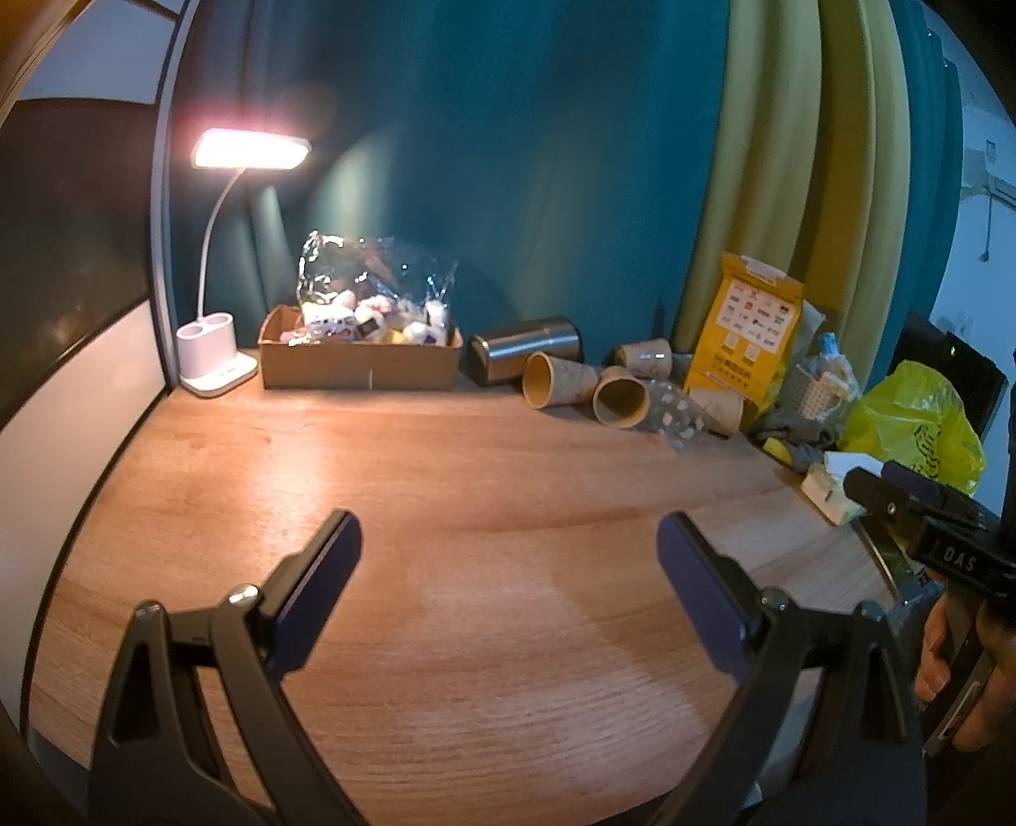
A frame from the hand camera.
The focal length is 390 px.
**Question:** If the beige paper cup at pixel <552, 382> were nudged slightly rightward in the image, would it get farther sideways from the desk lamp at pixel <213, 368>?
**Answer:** yes

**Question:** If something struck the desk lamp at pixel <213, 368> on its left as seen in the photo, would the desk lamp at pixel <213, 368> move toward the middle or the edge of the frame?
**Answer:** the middle

